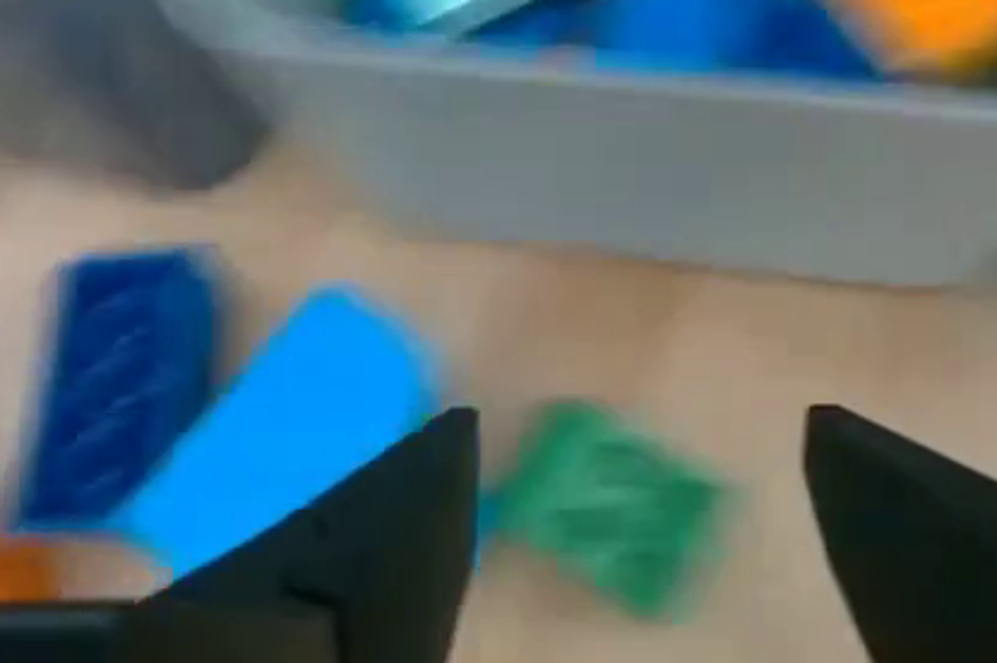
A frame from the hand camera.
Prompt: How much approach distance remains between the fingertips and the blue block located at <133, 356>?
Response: 6.7 centimetres

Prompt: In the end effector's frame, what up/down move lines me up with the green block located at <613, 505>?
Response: 4.3 centimetres down

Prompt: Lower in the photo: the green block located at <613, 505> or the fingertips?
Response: the green block located at <613, 505>

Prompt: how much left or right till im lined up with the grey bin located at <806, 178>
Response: 3.7 centimetres to the right

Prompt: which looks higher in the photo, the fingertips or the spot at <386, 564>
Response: the fingertips

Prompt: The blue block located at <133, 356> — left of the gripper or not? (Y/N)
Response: Y

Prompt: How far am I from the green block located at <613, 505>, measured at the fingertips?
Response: 6.1 centimetres

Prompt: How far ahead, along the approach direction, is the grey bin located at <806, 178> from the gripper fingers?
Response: 5.4 centimetres

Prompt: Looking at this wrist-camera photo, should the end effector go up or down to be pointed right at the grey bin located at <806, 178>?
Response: up

